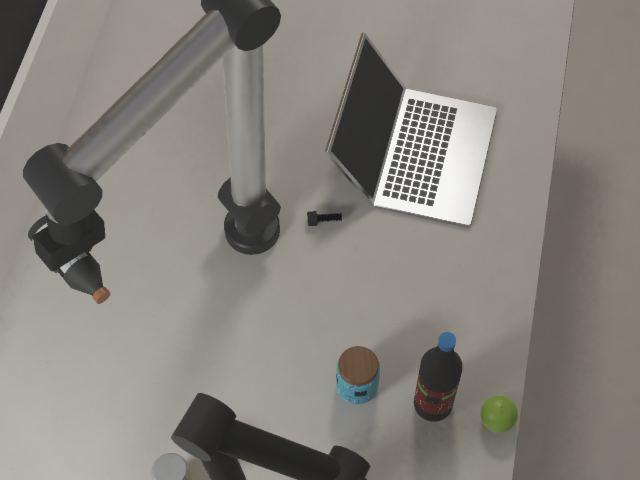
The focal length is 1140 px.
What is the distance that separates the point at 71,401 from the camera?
2217 mm

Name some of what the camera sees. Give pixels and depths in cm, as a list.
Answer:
- laptop [409, 143]: 248.9 cm
- jar [357, 375]: 212.6 cm

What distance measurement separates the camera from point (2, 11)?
2.758 metres

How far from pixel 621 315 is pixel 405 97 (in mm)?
1034

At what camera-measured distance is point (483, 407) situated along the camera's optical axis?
84.90 inches

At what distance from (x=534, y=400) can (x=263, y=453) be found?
1.547m

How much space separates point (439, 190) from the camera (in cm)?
243.2

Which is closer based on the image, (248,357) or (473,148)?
(248,357)

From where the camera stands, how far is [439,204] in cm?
241.5

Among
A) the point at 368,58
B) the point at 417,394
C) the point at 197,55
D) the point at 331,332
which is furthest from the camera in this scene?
the point at 368,58

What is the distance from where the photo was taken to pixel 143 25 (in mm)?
2671

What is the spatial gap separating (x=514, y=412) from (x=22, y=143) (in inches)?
43.92

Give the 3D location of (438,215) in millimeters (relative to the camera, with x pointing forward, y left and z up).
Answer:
(2402, -250, 52)

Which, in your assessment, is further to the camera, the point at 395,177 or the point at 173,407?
the point at 395,177

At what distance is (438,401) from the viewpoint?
6.883 ft

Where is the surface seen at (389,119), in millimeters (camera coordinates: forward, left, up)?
(2492, -152, 264)

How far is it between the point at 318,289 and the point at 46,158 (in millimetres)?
732

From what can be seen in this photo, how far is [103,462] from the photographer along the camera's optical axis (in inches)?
84.91
